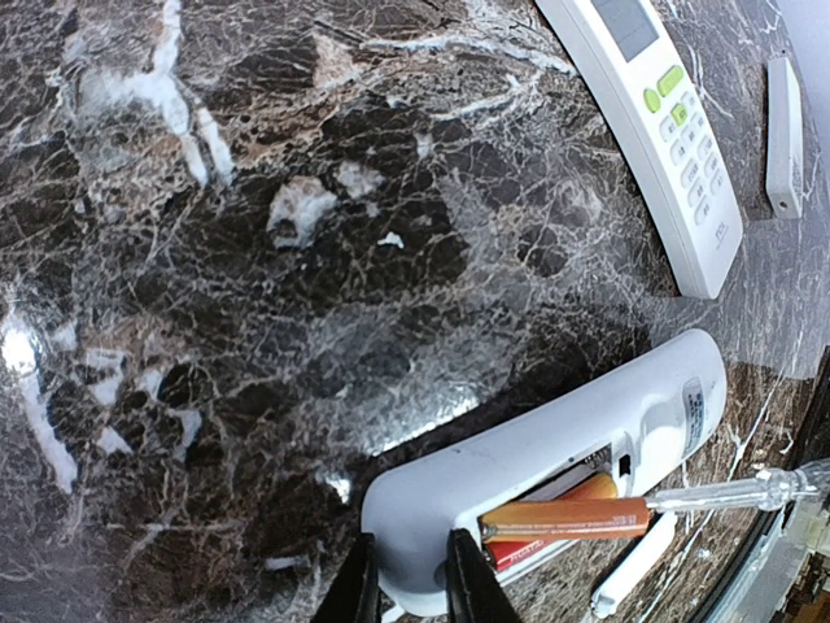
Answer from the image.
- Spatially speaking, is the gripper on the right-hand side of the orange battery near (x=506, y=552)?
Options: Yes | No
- No
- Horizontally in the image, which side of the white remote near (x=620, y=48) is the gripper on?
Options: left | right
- left
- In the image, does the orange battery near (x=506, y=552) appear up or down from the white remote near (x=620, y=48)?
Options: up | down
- down
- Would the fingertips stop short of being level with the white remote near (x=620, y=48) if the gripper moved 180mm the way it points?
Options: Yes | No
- No
